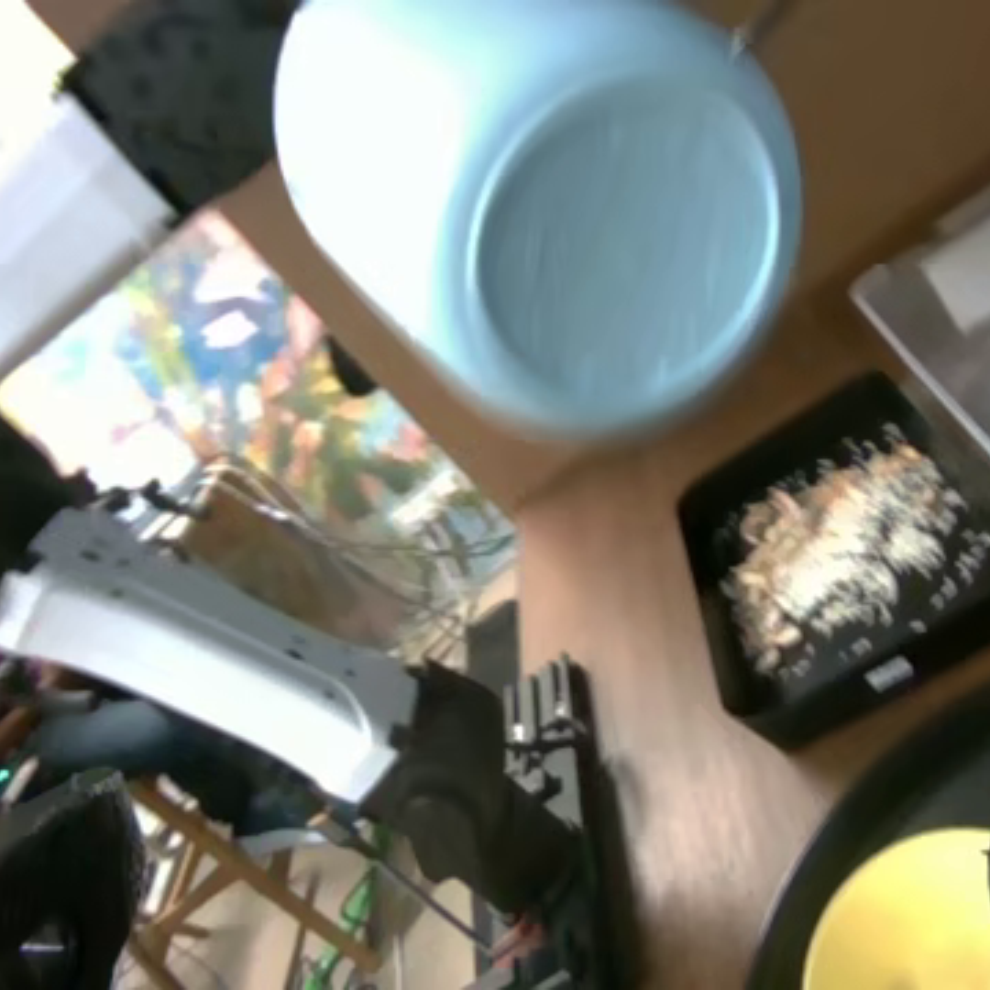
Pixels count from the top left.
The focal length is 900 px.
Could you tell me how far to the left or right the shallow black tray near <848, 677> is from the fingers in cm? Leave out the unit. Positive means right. +15
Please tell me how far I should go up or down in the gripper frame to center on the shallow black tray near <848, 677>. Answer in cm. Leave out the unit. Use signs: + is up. -22
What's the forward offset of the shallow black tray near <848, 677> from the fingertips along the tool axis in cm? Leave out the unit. 32
